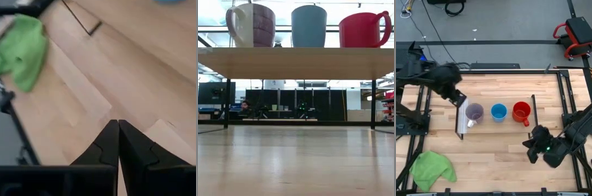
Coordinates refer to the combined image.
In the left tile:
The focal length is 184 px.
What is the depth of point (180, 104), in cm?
30.6
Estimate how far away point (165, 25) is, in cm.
19.4
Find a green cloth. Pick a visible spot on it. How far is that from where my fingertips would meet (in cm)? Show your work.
Where the fingertips would meet: pixel (121, 127), depth ≈ 10.9 cm
Green cloth: pixel (20, 49), depth ≈ 47.0 cm
Ahead = object depth − fingertip depth = 47.0 − 10.9 = 36.1 cm
Right of the fingertips ≈ -22.3 cm
Down from the fingertips ≈ -13.9 cm
Straight-line distance = √(ahead² + right² + down²) = √(36.1² + (-22.3)² + (-13.9)²) = 44.7 cm
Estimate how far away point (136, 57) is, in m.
0.374
